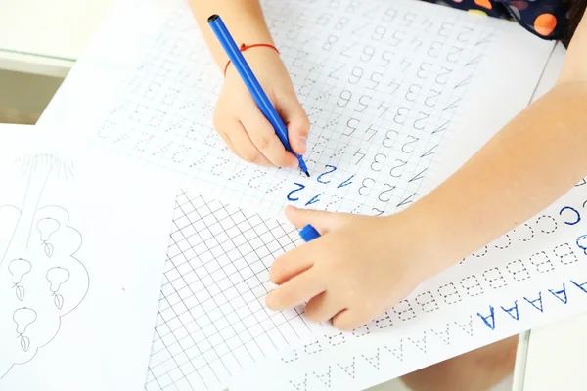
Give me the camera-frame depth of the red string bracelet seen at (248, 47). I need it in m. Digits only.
0.737
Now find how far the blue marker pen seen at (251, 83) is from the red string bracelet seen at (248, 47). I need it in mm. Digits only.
68
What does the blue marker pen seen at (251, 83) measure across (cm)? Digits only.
0.8
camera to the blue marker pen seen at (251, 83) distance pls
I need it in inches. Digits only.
26.7
